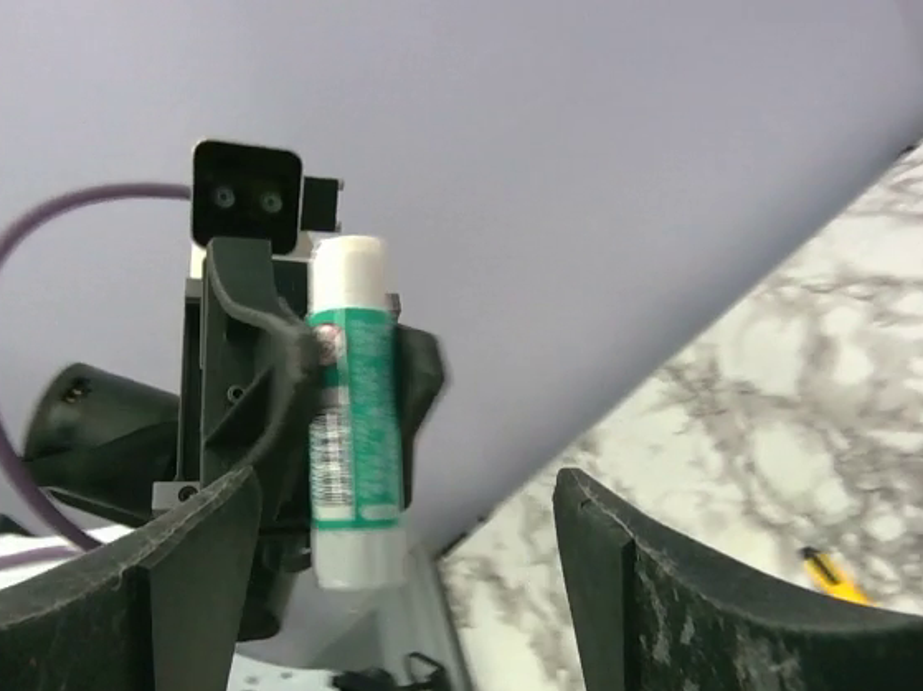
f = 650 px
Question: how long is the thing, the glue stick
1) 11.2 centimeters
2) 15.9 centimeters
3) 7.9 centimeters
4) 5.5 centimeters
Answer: 3)

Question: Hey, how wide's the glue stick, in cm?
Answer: 1.7 centimeters

